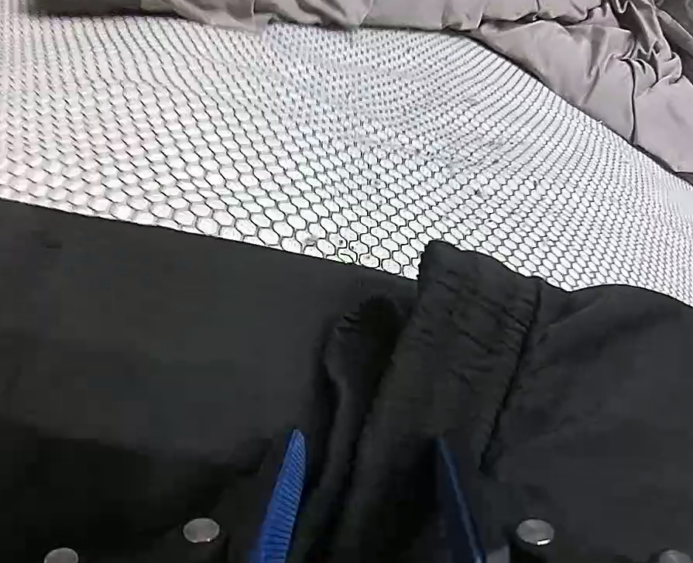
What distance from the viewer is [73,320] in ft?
0.53

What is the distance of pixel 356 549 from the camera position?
0.12m

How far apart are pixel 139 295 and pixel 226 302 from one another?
1.35 inches

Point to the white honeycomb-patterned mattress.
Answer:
(229, 142)

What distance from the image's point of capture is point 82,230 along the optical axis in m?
0.19

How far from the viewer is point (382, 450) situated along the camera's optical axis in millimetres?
141

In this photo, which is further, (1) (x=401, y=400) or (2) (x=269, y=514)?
(1) (x=401, y=400)

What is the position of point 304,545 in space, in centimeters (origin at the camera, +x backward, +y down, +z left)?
(-12.0, 7.3, 1.3)

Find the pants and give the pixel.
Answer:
[460, 326]

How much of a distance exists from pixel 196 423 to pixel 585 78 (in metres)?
0.63

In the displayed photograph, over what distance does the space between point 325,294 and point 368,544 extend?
9.2 centimetres

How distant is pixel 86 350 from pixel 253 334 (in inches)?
2.45

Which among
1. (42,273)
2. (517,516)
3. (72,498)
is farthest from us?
(42,273)

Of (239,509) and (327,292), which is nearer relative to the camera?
(239,509)

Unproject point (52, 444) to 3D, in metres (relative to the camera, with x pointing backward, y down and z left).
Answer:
(-0.130, 0.050, 0.097)

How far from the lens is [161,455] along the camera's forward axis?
13.6 cm

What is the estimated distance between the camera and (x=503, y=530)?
0.08m

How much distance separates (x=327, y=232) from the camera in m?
0.25

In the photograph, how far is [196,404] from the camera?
148 millimetres
